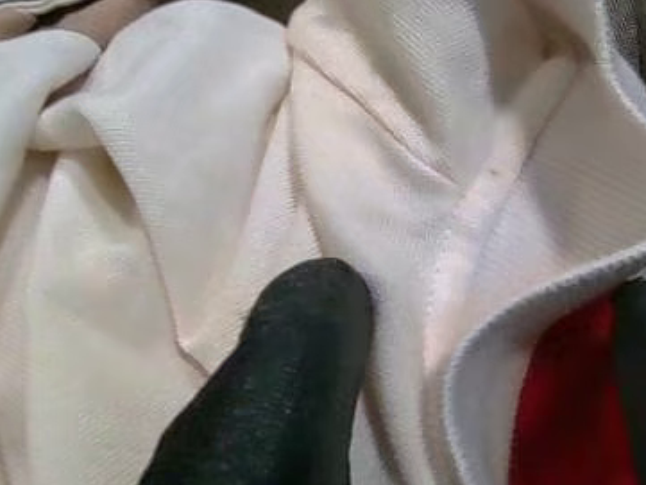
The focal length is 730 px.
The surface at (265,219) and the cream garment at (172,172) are 16 mm apart.
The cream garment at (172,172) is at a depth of 115 mm.
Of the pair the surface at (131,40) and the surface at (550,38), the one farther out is the surface at (131,40).
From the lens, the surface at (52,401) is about 100 mm away.
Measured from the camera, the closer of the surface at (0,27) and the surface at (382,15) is the surface at (382,15).
